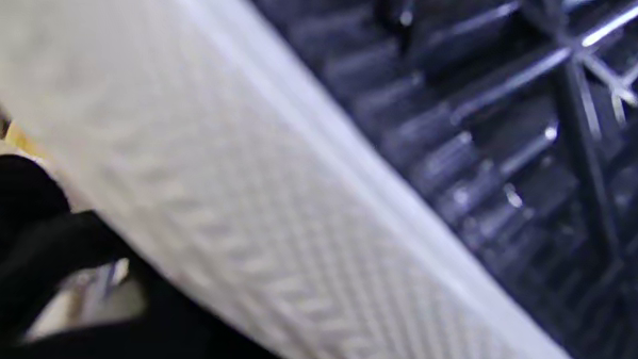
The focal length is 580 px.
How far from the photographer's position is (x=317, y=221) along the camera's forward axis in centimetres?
4.4

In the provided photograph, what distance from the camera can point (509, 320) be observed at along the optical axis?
0.159 ft

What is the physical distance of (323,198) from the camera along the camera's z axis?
44 millimetres

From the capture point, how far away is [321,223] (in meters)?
0.044

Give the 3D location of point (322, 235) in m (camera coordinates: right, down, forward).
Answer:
(0.000, 0.004, 0.045)

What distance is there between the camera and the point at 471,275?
0.154 ft

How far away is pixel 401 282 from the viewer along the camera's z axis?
0.046 metres

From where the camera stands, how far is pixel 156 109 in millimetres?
42

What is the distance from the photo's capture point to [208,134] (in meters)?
0.042

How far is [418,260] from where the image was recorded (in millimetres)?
46
